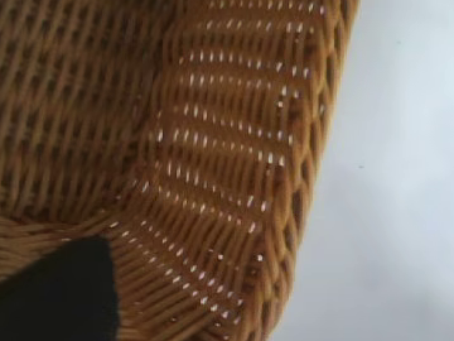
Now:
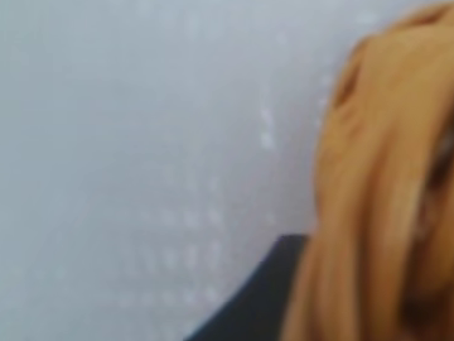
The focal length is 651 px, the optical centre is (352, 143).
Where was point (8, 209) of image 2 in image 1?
out of view
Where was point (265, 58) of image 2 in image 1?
out of view
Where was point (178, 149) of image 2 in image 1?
out of view
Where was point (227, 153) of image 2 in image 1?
out of view
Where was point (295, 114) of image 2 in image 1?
out of view
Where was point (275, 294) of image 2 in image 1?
on the gripper
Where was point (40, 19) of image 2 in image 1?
out of view
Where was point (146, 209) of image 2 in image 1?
out of view
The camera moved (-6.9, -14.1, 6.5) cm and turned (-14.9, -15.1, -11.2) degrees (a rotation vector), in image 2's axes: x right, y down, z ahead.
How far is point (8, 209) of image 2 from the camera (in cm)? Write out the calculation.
In image 1: out of view, so can't triangulate
Depth: about 13.8 cm
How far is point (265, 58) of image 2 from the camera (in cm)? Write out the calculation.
In image 1: out of view, so can't triangulate
Depth: about 14.6 cm
